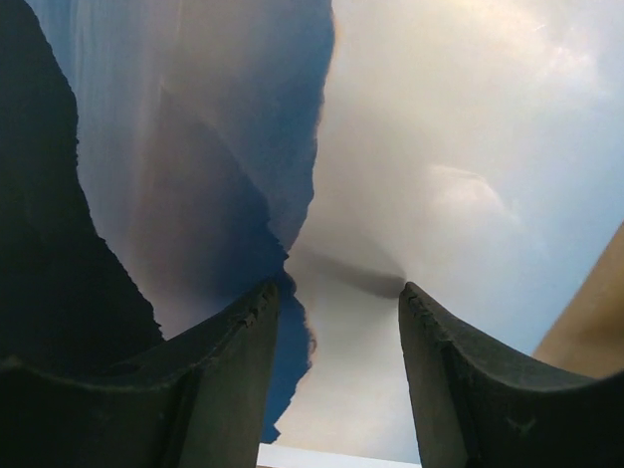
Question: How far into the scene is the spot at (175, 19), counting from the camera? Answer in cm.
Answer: Maybe 11.2 cm.

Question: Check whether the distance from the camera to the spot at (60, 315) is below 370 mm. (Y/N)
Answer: Y

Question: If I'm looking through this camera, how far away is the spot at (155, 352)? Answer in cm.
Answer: Roughly 8.7 cm.

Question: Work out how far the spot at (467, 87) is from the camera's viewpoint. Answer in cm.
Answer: It's 11.5 cm away.

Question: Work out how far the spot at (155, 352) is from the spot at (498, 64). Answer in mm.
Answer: The distance is about 109 mm.

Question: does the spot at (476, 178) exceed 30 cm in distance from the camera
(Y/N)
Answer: N

